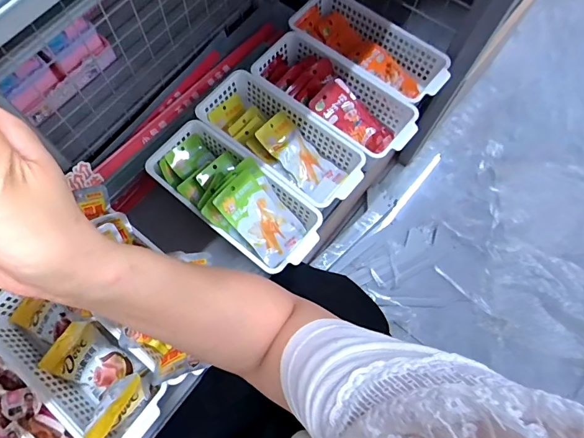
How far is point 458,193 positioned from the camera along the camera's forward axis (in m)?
1.079

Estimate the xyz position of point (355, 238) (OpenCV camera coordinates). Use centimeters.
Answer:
(15.2, 4.7, 98.6)

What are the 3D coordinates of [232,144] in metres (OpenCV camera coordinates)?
(-0.103, -0.128, 0.684)

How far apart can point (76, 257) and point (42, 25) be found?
1.623 feet

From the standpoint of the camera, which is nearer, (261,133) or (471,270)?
(261,133)

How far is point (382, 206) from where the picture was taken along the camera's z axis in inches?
39.94

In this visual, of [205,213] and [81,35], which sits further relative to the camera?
[81,35]

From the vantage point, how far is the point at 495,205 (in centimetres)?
107.7

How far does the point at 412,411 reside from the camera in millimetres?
195

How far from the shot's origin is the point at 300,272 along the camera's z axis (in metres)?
0.618

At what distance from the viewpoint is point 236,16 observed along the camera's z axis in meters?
0.878

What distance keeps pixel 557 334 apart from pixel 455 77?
2.090 ft

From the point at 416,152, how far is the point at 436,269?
311mm

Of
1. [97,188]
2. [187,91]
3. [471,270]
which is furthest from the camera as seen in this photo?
[471,270]

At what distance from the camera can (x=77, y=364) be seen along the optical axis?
0.576 m

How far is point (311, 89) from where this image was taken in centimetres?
75.9

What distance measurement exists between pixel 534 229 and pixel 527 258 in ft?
0.255

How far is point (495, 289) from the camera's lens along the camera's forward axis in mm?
1010

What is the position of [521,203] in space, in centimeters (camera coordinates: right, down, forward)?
(58.4, -4.1, 108.7)

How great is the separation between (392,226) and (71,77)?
80.7 centimetres

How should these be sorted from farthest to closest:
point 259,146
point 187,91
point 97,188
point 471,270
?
1. point 471,270
2. point 187,91
3. point 259,146
4. point 97,188

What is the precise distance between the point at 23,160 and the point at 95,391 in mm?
541

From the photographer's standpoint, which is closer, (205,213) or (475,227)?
(205,213)
